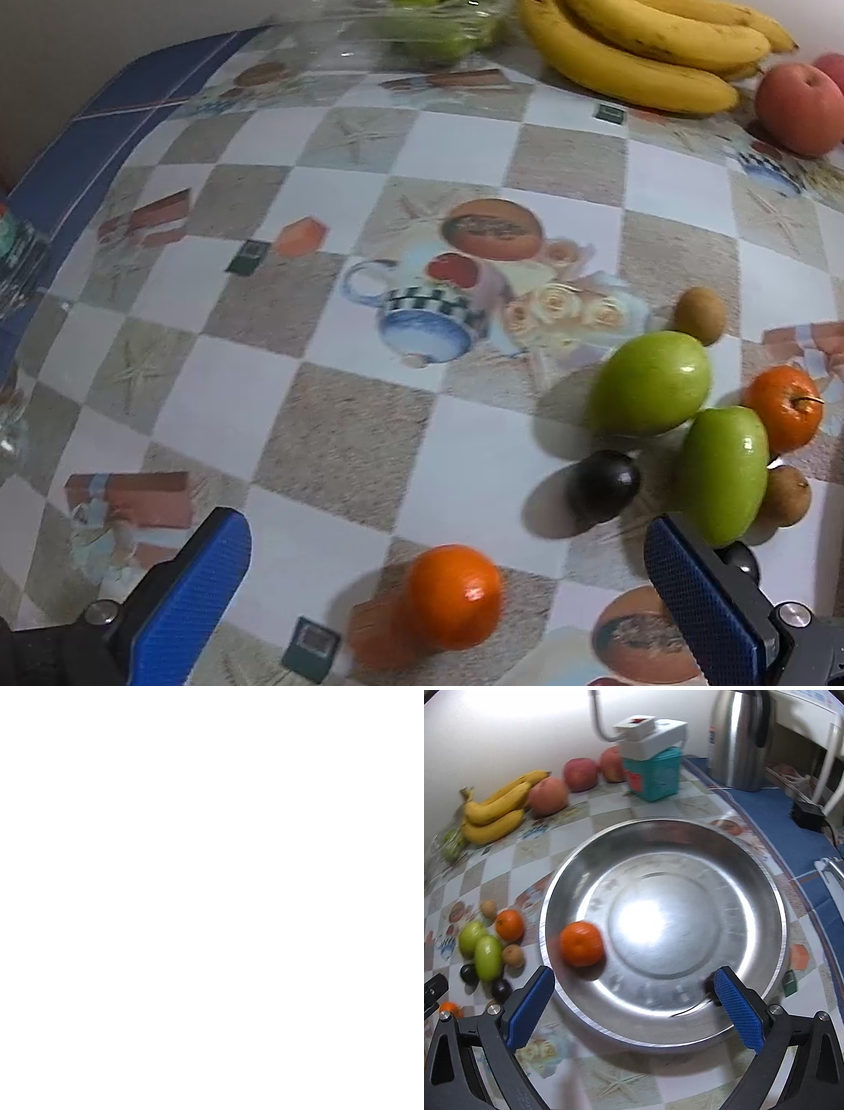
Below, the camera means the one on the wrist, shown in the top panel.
<question>I want to know how far the tabletop at (358, 432) is from the camera.</question>
<answer>19.8 cm</answer>
<question>Along the viewing direction, how far away is the spot at (305, 439)?</question>
<answer>19.9 cm</answer>
<question>Which is the more distant of the spot at (644, 276) and the spot at (597, 40)?</question>
<answer>the spot at (597, 40)</answer>
<question>How far from the camera would you say the loose orange at (453, 596) is?</question>
<answer>13.2 cm</answer>
<question>Is the spot at (558, 274) further away from the camera than the spot at (628, 385)? Yes or no?</question>
<answer>yes</answer>
<question>Need depth of the spot at (224, 181) from the camera.</question>
<answer>29.2 cm</answer>
<question>What's the z-distance of the spot at (424, 0) from the camera?</question>
<answer>34.3 cm</answer>
